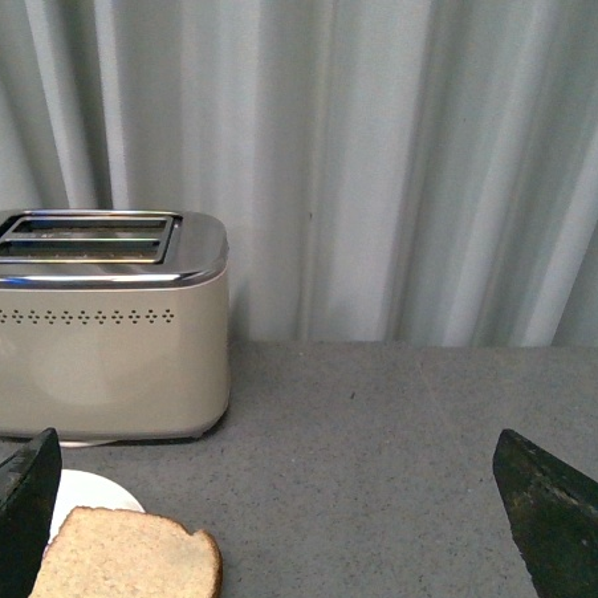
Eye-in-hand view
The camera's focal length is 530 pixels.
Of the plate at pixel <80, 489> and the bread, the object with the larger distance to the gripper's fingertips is the plate.
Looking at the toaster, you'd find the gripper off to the right in this shot.
